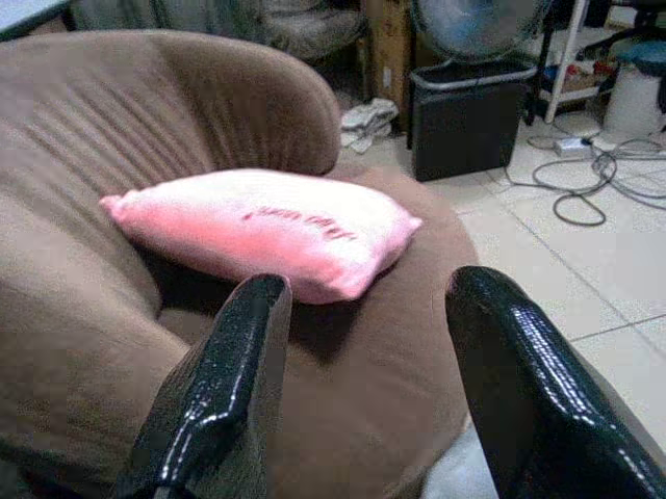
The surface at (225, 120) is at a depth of 80 centimetres.
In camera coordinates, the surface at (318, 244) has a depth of 48 centimetres.
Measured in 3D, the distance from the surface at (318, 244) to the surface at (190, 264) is 19 centimetres.
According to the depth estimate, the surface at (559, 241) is 123 centimetres from the camera.
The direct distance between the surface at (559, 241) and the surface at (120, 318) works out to 121 centimetres.
